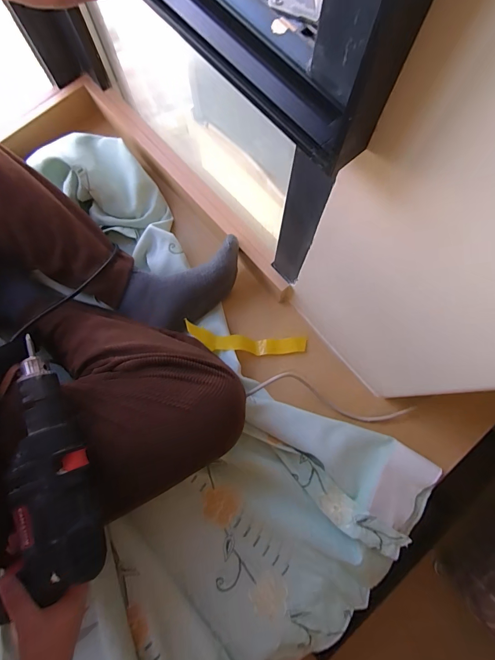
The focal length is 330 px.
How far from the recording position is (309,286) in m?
0.50

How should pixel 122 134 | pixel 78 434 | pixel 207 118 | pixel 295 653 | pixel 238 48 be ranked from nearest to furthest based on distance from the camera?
pixel 238 48 → pixel 78 434 → pixel 295 653 → pixel 122 134 → pixel 207 118

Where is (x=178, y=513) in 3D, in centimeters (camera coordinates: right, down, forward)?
(-11.3, 29.7, 51.9)

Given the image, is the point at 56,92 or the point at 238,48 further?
the point at 56,92

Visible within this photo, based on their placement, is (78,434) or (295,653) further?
(295,653)

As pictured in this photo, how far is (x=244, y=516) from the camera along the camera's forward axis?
0.53 metres

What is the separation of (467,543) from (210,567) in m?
1.03

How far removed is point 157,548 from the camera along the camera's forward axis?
19.57 inches

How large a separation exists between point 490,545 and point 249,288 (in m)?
1.15

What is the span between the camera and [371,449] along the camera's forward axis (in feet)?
1.73

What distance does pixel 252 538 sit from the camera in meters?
0.52

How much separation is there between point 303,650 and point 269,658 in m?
0.06

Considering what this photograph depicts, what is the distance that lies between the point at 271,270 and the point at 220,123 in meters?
1.60

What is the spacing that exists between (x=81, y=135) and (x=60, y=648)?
0.77 m

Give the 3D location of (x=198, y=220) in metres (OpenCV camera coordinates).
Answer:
(-0.099, -0.218, 0.666)

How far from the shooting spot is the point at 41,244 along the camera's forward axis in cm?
51.2

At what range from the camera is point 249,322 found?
59.9 cm

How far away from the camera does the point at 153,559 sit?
0.50 m

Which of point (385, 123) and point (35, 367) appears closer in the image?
point (385, 123)

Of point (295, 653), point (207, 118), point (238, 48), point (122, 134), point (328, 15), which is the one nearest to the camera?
point (328, 15)

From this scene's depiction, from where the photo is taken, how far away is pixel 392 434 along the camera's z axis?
0.55m

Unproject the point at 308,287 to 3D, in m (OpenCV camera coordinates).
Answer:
(0.094, -0.065, 0.510)

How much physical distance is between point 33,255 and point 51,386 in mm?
243
